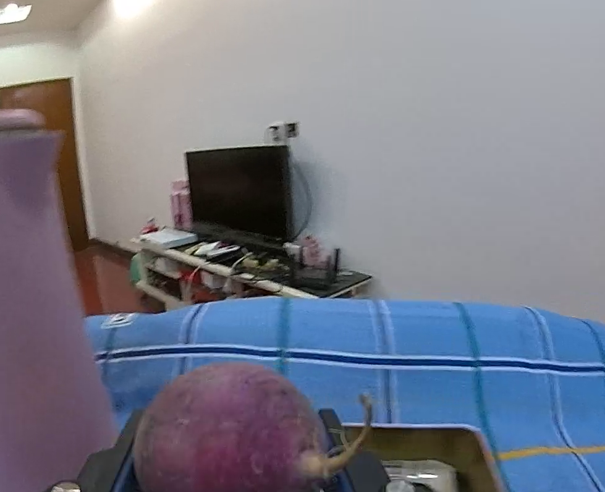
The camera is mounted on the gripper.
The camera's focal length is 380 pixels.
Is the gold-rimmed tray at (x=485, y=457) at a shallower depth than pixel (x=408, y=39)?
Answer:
Yes.
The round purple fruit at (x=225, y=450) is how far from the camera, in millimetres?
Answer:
The depth is 68 millimetres.
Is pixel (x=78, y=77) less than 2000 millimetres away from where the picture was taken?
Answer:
No.
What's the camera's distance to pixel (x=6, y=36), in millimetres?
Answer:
The depth is 2740 millimetres.
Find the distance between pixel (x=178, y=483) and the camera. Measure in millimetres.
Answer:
65 millimetres, roughly.
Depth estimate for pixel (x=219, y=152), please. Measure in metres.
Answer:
The depth is 1.914 metres.
